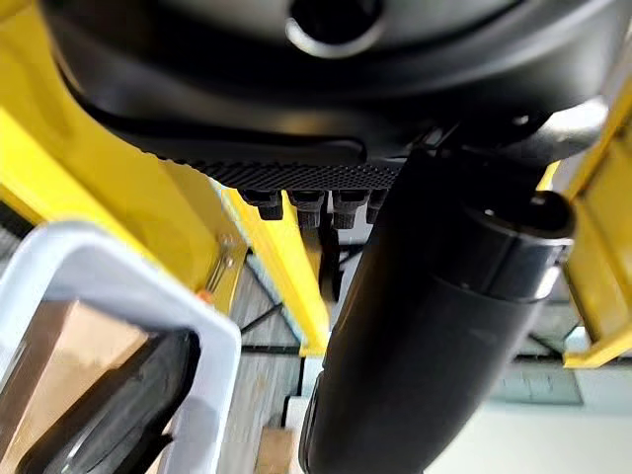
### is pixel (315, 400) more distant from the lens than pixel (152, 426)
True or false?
False

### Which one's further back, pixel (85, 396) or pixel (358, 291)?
Between pixel (358, 291) and pixel (85, 396), the one that lies farther from the camera is pixel (85, 396).

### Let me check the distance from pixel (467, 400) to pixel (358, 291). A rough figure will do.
Taking depth into account, pixel (467, 400) and pixel (358, 291) are 34 mm apart.

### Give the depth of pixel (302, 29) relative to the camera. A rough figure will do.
Pixel (302, 29) lies at roughly 41 mm from the camera.

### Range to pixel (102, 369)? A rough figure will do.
The depth of pixel (102, 369) is 416 mm.

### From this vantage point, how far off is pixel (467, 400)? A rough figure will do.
Pixel (467, 400) has a depth from the camera of 68 mm.

